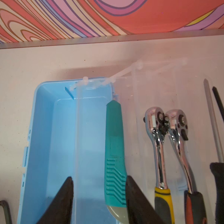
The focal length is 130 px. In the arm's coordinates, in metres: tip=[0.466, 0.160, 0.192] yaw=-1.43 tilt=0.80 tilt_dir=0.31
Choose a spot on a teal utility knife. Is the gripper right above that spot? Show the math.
Teal utility knife: pixel (115, 155)
Where the gripper would land: (106, 169)
Gap right in the picture ≈ 0.014 m
Gap up in the picture ≈ 0.019 m
Picture right, in the arm's axes = (cos(yaw), sin(yaw)) = (cos(-1.43), sin(-1.43)) = (0.140, -0.990)
Picture up, in the arm's axes = (-sin(yaw), cos(yaw)) = (0.990, 0.140)
Move = gap right * picture right + gap up * picture up = 0.014 * (0.140, -0.990) + 0.019 * (0.990, 0.140) = (0.021, -0.011) m
New position = tip + move = (0.466, 0.160) + (0.021, -0.011) = (0.487, 0.149) m
Distance to move = sqrt(0.021^2 + (-0.011)^2) = 0.024 m
Lined up (within 0.02 m)? 0.024 >= 0.02, so no
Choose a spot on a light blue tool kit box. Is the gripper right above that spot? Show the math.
Light blue tool kit box: pixel (51, 145)
Where the gripper would land: (106, 169)
Gap right in the picture ≈ -0.134 m
Gap up in the picture ≈ 0.041 m
Picture right, in the arm's axes = (cos(yaw), sin(yaw)) = (cos(-1.43), sin(-1.43)) = (0.140, -0.990)
Picture up, in the arm's axes = (-sin(yaw), cos(yaw)) = (0.990, 0.140)
Move = gap right * picture right + gap up * picture up = -0.134 * (0.140, -0.990) + 0.041 * (0.990, 0.140) = (0.022, 0.138) m
New position = tip + move = (0.466, 0.160) + (0.022, 0.138) = (0.488, 0.298) m
Distance to move = sqrt(0.022^2 + 0.138^2) = 0.140 m
Lined up (within 0.02 m)? 0.140 >= 0.02, so no
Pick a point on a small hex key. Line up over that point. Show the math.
Small hex key: pixel (6, 209)
Where the gripper would land: (106, 169)
Gap right in the picture ≈ -0.222 m
Gap up in the picture ≈ -0.082 m
Picture right, in the arm's axes = (cos(yaw), sin(yaw)) = (cos(-1.43), sin(-1.43)) = (0.140, -0.990)
Picture up, in the arm's axes = (-sin(yaw), cos(yaw)) = (0.990, 0.140)
Move = gap right * picture right + gap up * picture up = -0.222 * (0.140, -0.990) + (-0.082) * (0.990, 0.140) = (-0.112, 0.208) m
New position = tip + move = (0.466, 0.160) + (-0.112, 0.208) = (0.354, 0.368) m
Distance to move = sqrt((-0.112)^2 + 0.208^2) = 0.236 m
Lined up to begin with (within 0.02 m)? 0.236 >= 0.02, so no
